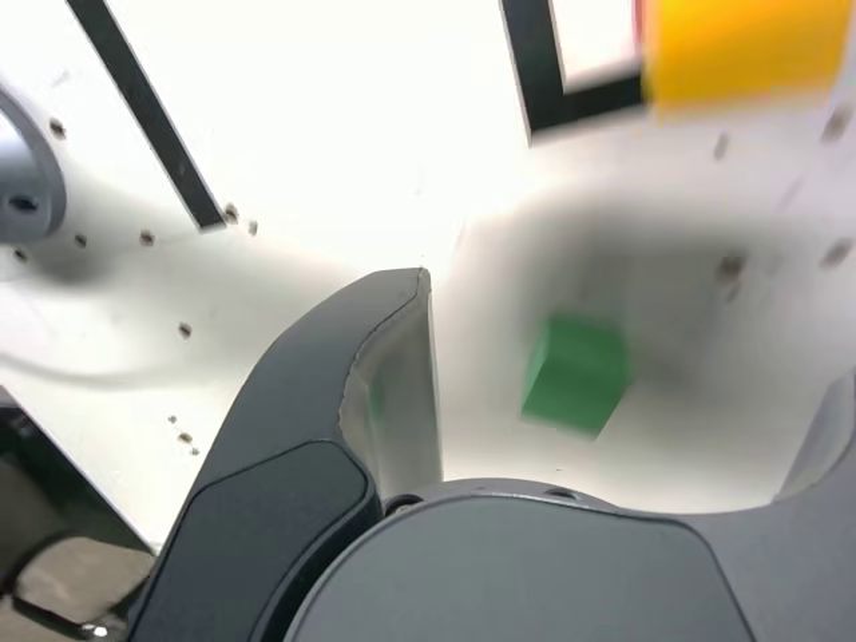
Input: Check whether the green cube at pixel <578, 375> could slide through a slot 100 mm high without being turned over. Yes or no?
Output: Yes
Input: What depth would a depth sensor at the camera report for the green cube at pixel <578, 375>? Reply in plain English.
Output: Close to 241 mm.
